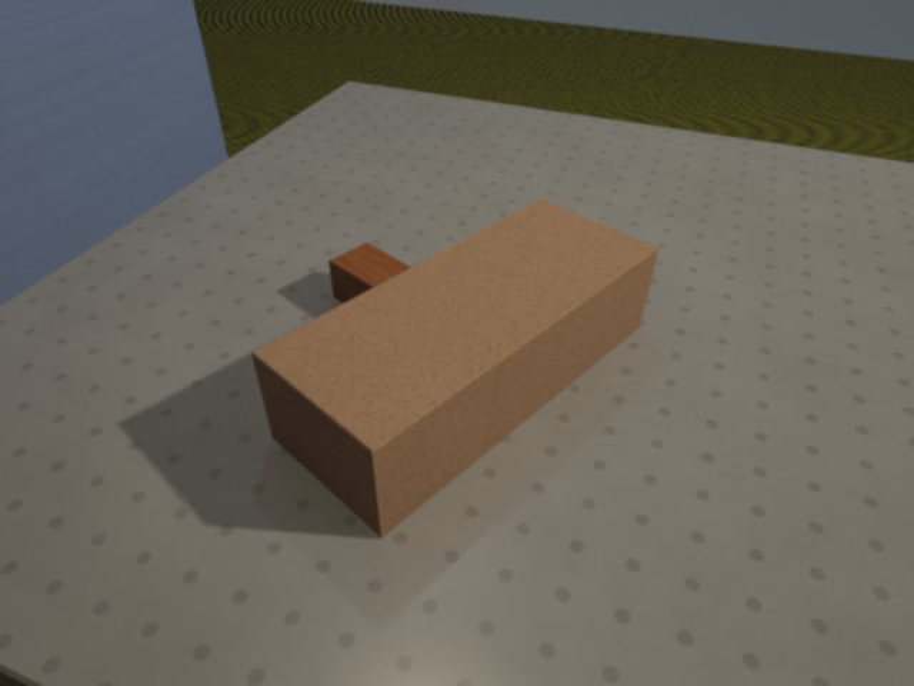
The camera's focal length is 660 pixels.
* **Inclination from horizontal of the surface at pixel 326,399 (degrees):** 0
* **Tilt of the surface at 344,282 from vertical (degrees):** 0
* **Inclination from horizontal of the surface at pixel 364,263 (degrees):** 0
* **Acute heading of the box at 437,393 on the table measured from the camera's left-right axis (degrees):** 46
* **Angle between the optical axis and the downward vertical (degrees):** 50
